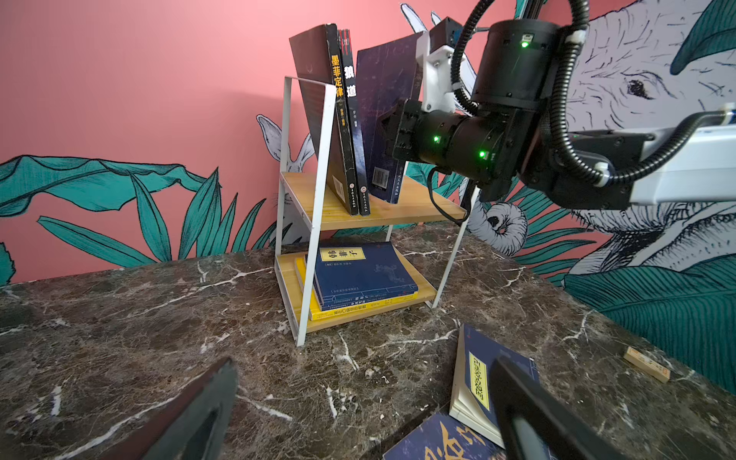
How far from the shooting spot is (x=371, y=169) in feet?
1.24

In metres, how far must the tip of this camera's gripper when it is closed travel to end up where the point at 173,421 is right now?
0.06

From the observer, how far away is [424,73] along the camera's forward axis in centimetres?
29.8

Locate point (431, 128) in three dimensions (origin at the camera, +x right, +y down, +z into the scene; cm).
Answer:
(7.9, -9.6, 28.4)

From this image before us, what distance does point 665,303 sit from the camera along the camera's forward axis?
58.8cm

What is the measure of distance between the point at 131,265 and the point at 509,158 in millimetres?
667

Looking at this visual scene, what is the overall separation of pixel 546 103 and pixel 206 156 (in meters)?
0.55

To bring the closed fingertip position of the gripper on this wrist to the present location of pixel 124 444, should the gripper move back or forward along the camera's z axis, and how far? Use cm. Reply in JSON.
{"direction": "back", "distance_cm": 3.5}

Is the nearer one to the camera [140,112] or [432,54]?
[432,54]

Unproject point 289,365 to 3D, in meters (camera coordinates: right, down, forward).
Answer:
(-0.105, 0.201, 0.387)

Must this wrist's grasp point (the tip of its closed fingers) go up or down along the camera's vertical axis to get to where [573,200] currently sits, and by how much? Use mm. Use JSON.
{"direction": "up", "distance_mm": 68}

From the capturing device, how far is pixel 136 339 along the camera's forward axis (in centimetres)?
38.0

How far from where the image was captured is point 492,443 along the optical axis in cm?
32.7

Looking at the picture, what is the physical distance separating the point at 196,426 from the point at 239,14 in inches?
22.61

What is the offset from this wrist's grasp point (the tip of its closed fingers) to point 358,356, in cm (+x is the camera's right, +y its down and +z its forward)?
(-0.3, 15.2, 32.5)

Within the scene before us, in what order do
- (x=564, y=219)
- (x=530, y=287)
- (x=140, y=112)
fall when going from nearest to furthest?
(x=140, y=112) < (x=530, y=287) < (x=564, y=219)

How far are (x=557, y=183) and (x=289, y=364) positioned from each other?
39.4cm

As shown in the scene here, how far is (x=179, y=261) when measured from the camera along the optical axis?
539mm

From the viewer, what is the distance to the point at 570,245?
2.404ft

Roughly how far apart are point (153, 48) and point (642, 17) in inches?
39.24

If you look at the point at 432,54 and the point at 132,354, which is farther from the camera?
the point at 132,354

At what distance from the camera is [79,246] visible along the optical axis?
45.9 centimetres

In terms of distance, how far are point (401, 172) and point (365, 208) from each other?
6.9cm

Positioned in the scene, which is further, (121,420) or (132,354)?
(132,354)

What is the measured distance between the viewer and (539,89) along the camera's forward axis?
0.667 feet

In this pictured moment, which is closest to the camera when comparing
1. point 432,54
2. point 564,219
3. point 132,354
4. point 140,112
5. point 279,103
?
point 432,54

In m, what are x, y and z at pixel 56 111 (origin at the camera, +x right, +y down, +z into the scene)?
(-0.456, -0.154, 0.386)
